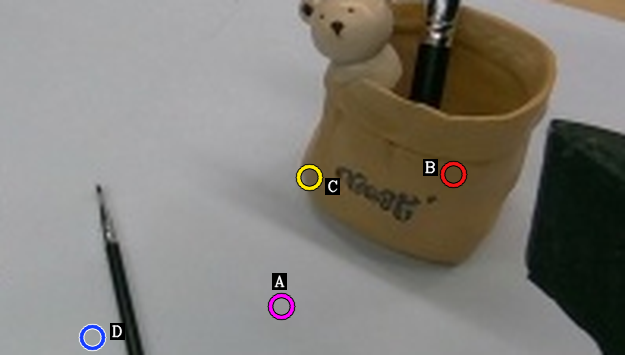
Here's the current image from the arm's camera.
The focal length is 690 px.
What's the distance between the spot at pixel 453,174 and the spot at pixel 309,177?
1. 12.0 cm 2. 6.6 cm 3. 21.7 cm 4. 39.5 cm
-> 2
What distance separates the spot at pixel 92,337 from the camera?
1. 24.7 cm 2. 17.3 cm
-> 1
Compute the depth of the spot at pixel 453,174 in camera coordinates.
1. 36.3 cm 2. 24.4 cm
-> 2
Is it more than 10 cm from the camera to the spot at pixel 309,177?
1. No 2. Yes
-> 2
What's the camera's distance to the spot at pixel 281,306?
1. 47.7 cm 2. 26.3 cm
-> 2
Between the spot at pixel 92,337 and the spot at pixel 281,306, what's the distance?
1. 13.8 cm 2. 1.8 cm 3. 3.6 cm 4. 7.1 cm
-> 4
